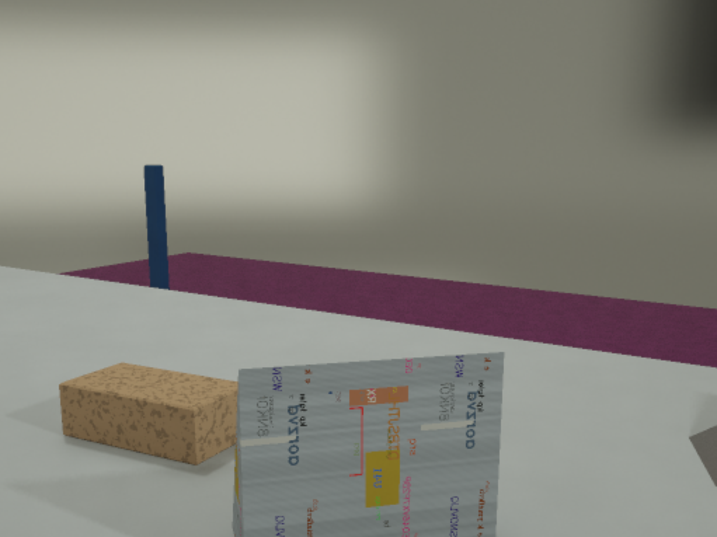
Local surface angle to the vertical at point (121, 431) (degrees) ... 0
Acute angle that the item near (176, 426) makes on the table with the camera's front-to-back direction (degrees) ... 63
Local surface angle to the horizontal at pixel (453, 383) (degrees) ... 90
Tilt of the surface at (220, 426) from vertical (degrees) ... 0
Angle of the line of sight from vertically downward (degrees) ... 81
